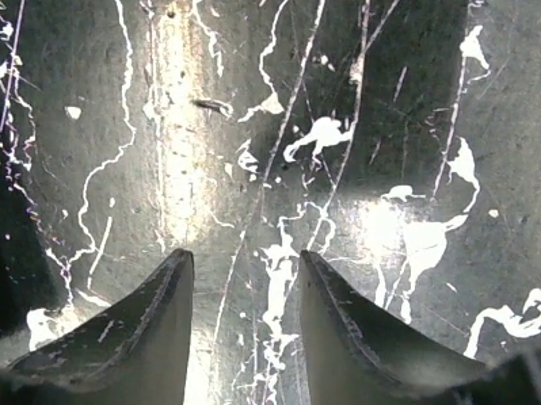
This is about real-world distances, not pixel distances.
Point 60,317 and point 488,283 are 16.4 centimetres apart.
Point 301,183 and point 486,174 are 5.5 centimetres apart.
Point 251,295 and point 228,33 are 9.3 centimetres apart.
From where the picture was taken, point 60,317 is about 21.6 centimetres away.
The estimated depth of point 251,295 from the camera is 19.3 centimetres.
